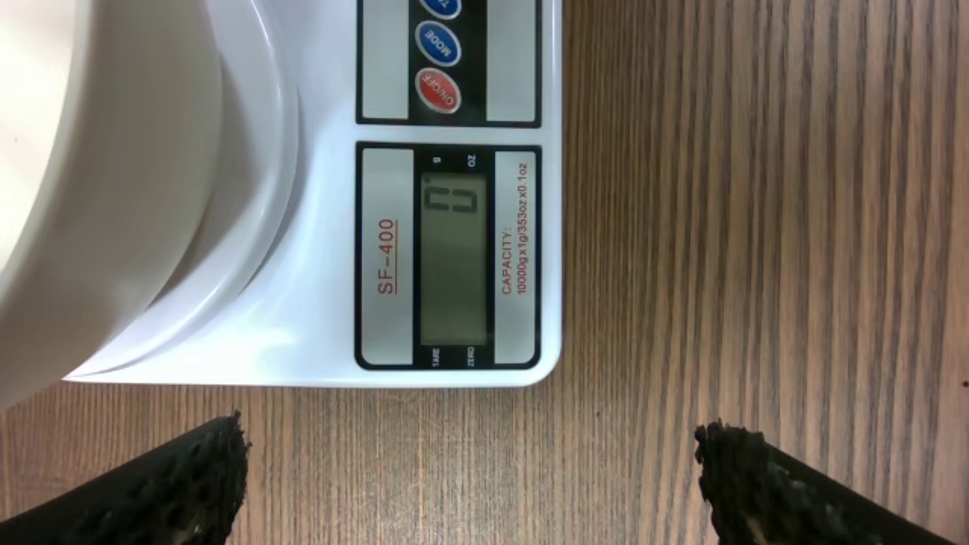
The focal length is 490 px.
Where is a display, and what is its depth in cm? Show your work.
Pixel: (451, 191)
Opposite edges: (454, 174), (454, 344)
Size in the image = 344 - 174 = 170 px
Physical size ~ 5.1 cm
Distance = focal length * physical size / size in the image = 490 * 5.1 / 170 = 14.7 cm
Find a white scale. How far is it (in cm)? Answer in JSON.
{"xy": [368, 277], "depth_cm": 14.6}
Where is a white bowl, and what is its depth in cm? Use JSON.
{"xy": [126, 186], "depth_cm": 8.0}
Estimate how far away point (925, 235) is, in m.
0.159
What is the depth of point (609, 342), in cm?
16.4
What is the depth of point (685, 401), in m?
0.163
